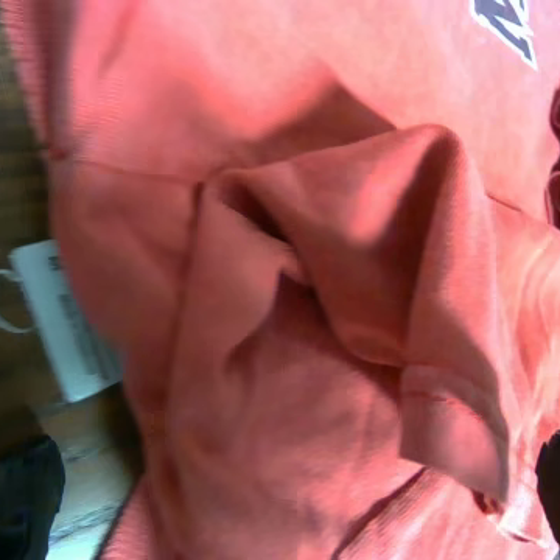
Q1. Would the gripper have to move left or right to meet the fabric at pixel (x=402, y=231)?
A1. right

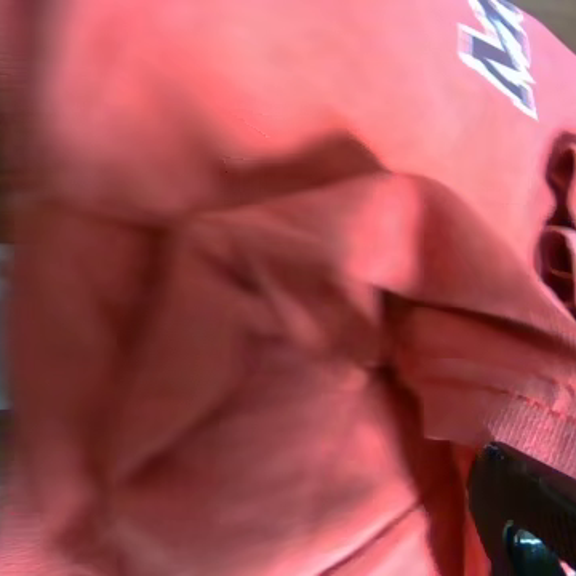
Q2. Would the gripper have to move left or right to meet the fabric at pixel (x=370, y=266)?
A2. right

